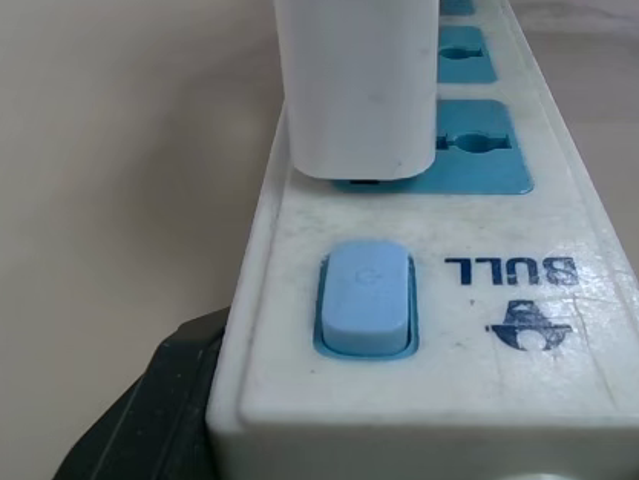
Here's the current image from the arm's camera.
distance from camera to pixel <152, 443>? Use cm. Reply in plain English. In camera coordinates, pixel <152, 443> has a depth of 6.3 cm.
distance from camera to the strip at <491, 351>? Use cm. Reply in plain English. In camera coordinates, the strip at <491, 351> has a depth of 7.1 cm.
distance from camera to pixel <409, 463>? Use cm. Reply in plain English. In camera coordinates, pixel <409, 463> has a depth of 6.8 cm.
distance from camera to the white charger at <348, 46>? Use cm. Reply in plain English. In camera coordinates, the white charger at <348, 46> has a depth of 7.9 cm.
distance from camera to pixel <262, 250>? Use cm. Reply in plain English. In camera coordinates, pixel <262, 250> has a depth of 8.8 cm.
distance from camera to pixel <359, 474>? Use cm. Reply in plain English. In camera coordinates, pixel <359, 474> has a depth of 7.0 cm.
